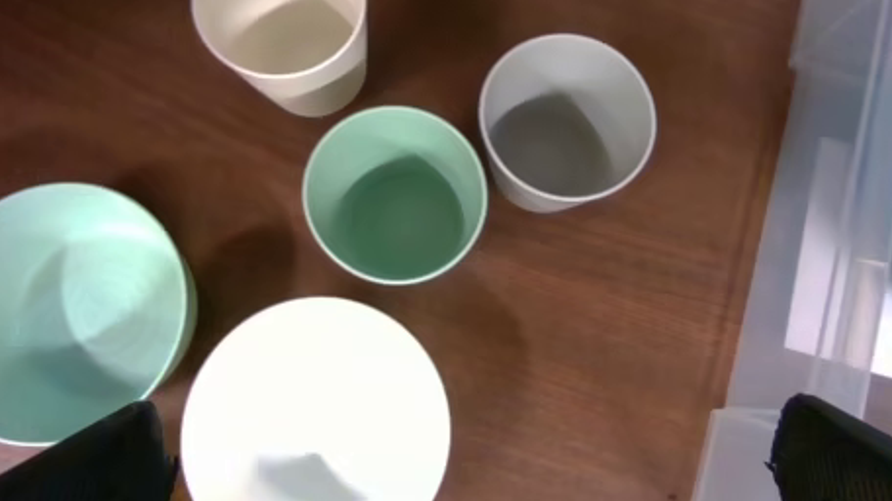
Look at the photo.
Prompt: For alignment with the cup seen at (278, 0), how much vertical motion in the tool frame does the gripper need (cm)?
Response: A correction of 2.4cm up.

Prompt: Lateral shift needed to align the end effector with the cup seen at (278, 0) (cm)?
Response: 10.5cm left or so.

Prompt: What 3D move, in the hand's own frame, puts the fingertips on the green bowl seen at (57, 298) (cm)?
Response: You'd move 22.3cm left, 11.7cm down and 20.8cm forward.

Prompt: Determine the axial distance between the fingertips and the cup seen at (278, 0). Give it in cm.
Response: About 27.7cm along the axis.

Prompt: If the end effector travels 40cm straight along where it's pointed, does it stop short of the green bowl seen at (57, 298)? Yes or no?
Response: No.

